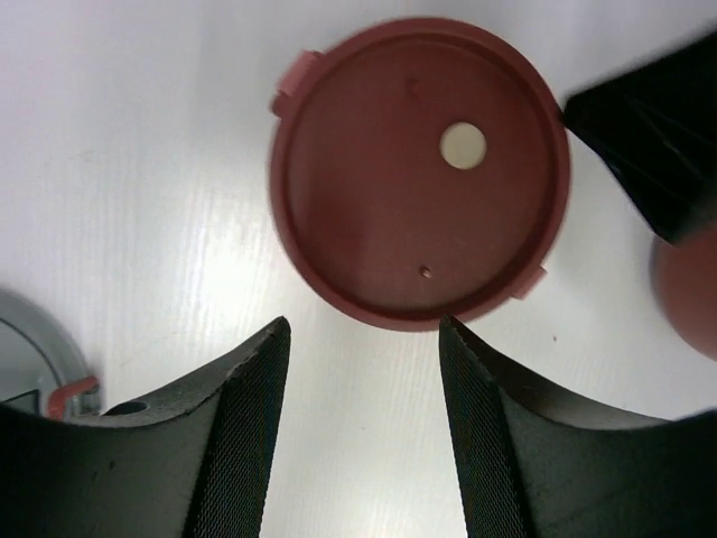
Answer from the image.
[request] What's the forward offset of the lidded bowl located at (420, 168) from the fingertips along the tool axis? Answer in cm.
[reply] 9.1
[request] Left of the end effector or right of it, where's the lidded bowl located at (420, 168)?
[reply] right
